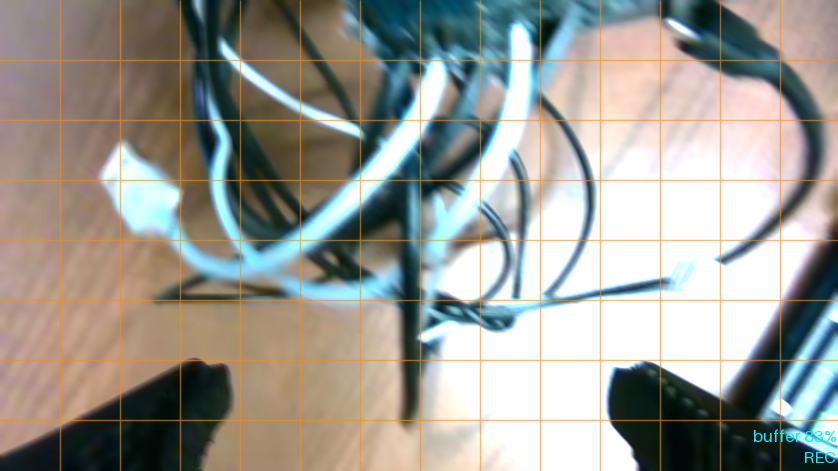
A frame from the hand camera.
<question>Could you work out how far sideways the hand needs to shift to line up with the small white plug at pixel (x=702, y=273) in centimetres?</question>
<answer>right 18.3</answer>
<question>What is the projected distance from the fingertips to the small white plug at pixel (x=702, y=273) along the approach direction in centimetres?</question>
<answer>16.5</answer>
